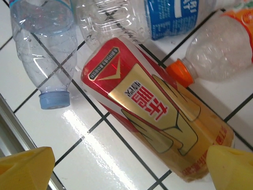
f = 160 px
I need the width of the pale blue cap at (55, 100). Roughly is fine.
2 cm
